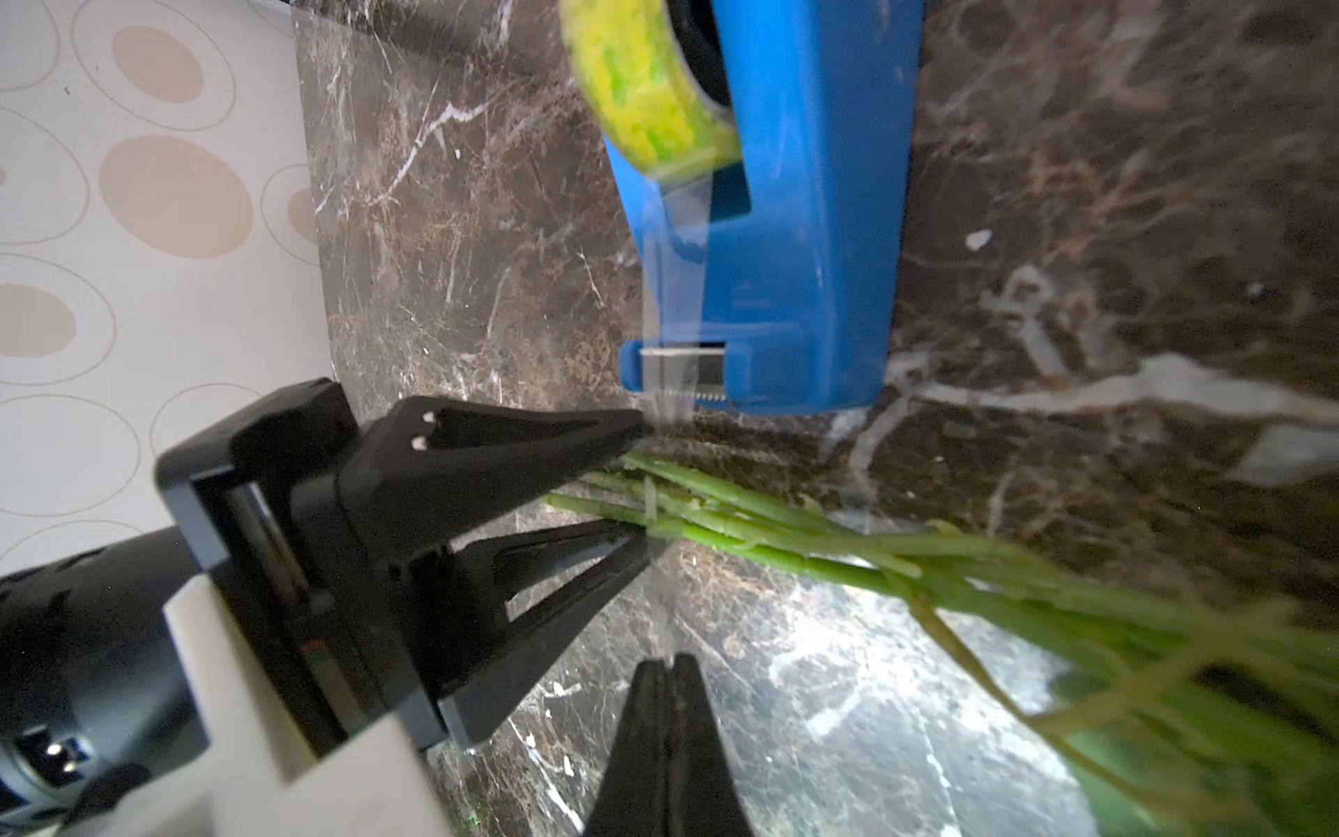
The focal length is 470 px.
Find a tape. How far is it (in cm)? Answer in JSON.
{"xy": [671, 132], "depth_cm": 8.3}
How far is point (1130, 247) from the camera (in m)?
0.079
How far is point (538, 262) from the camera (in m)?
0.206
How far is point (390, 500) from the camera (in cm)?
10.2
